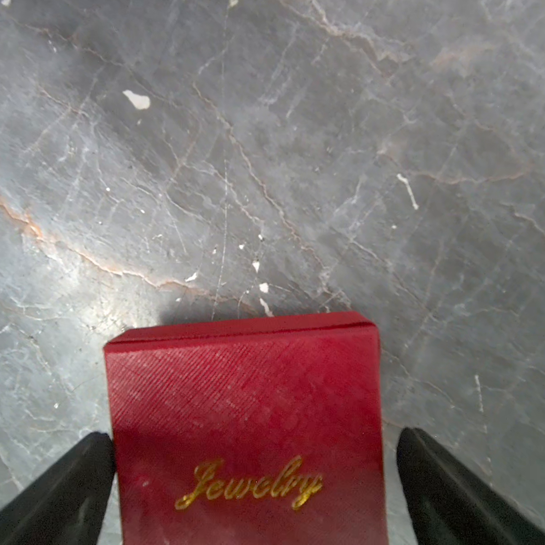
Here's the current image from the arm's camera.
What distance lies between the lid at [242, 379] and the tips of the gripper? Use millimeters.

Roughly 21 millimeters.

